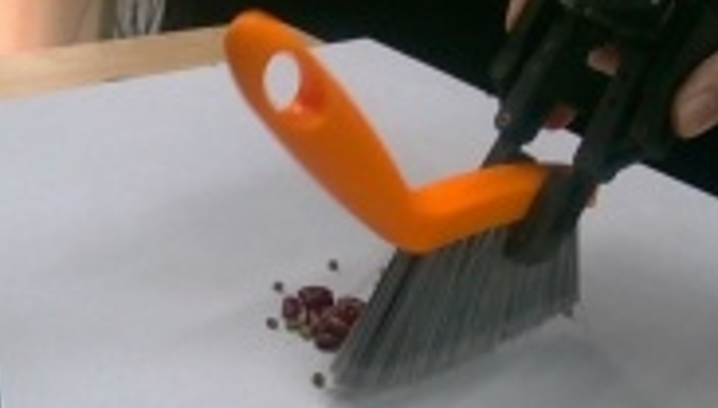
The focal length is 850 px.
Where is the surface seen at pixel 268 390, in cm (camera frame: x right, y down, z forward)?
(-3.4, 7.0, 31.3)

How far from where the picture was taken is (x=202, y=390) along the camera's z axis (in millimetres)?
304

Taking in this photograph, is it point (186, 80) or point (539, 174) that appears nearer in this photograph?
point (539, 174)

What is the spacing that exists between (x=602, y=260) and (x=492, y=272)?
16.5 centimetres

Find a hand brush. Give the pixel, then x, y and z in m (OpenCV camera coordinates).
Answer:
(413, 205), at (0.018, 0.001, 0.285)

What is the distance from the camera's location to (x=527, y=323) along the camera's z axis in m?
0.38

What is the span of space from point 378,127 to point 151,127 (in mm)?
162

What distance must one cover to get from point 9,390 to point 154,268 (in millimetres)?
96

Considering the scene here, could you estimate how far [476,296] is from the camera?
345mm

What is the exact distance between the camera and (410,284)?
1.037 feet

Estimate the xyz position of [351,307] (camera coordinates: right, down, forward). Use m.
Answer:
(-0.004, 0.046, 0.371)

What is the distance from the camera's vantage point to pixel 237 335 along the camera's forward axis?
1.106 ft

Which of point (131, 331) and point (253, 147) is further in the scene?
point (253, 147)

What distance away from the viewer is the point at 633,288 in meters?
0.47

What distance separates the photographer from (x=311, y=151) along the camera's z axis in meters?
0.25

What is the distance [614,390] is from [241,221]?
0.19 m

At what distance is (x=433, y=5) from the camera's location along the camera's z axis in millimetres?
1219
